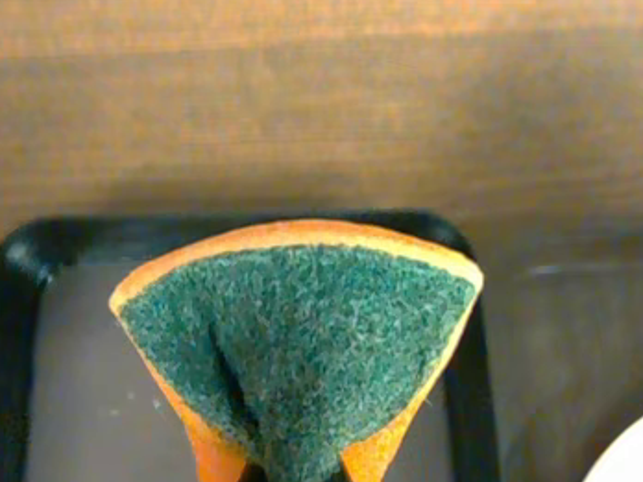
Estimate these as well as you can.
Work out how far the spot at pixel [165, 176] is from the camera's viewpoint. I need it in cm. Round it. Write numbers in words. Twenty-eight centimetres
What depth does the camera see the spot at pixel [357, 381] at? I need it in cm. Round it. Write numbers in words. Eight centimetres
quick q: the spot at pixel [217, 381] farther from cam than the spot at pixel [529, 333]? No
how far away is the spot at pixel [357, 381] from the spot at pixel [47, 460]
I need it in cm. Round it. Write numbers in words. Twenty centimetres
